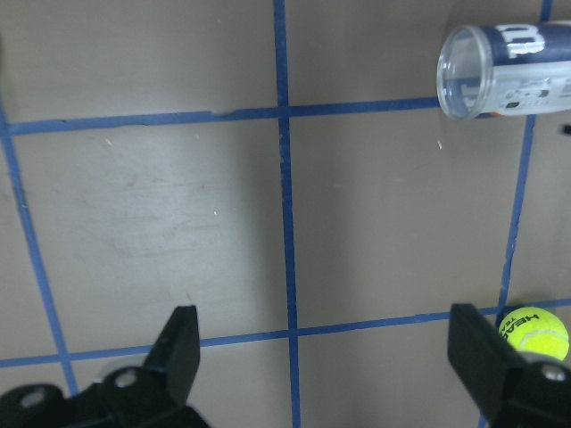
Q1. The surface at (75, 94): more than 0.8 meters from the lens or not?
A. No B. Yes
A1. A

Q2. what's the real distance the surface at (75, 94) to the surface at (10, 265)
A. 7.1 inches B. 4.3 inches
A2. A

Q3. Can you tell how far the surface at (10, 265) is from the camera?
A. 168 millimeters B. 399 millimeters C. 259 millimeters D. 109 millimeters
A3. B

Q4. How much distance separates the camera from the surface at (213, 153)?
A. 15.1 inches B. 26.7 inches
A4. A

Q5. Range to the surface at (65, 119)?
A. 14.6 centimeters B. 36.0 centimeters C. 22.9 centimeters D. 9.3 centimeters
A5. B

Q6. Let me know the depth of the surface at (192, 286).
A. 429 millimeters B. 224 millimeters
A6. A

